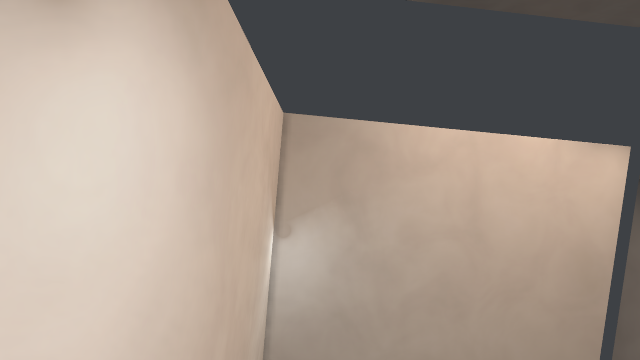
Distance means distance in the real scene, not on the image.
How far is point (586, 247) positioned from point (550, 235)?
0.21 metres

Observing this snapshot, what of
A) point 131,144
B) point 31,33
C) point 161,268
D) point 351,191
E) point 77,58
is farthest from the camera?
point 351,191

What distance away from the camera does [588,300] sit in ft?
5.72

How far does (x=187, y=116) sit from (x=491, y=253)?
1777 mm

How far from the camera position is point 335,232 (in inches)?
65.53

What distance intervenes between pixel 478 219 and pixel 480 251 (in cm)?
17.3

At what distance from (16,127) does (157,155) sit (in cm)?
14.6

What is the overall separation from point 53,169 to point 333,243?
1544 mm

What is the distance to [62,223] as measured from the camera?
0.19 meters

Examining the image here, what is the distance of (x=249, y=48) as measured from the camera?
26.13 inches

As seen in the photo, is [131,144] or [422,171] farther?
[422,171]

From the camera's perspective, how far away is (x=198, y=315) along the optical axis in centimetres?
47.2

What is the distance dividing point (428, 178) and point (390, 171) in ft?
0.67

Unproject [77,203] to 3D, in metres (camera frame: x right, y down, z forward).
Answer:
(-0.150, 0.015, 0.198)

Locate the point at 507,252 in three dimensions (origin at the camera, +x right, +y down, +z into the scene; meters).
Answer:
(1.003, 0.388, 1.709)

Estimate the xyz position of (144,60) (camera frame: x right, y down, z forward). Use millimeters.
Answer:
(-143, -98, 261)

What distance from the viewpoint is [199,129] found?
1.331 feet

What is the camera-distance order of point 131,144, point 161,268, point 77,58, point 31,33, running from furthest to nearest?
point 161,268, point 131,144, point 77,58, point 31,33

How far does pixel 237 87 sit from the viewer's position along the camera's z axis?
58.9cm

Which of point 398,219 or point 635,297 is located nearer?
point 398,219

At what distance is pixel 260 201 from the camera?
1.05 meters

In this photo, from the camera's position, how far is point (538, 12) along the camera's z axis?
88.32 inches
